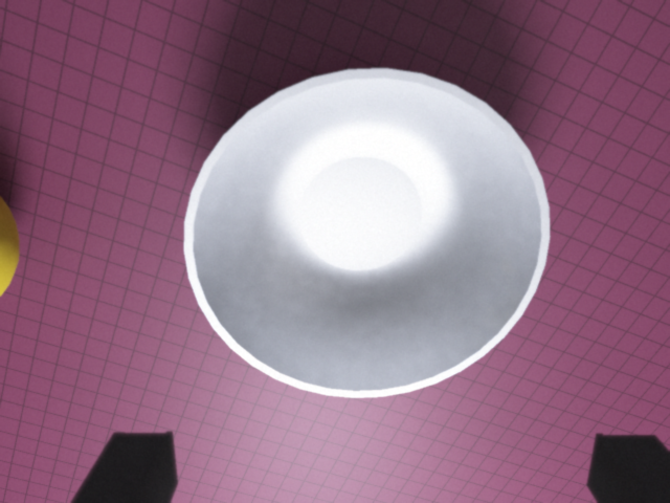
Question: Estimate the distance that separates the spot at pixel (x=62, y=497) and the spot at pixel (x=130, y=240). In centimetres, please. Round it. Return JSON.
Answer: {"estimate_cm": 18}

Question: Estimate the distance that separates the spot at pixel (x=639, y=99) and the bowl seen at (x=366, y=233). In centimetres, please. Round it. Return JSON.
Answer: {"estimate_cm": 12}

Question: Estimate the distance that separates the spot at pixel (x=148, y=90) and the spot at pixel (x=365, y=189). In centimetres, please. Round it. Return JSON.
Answer: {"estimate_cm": 10}

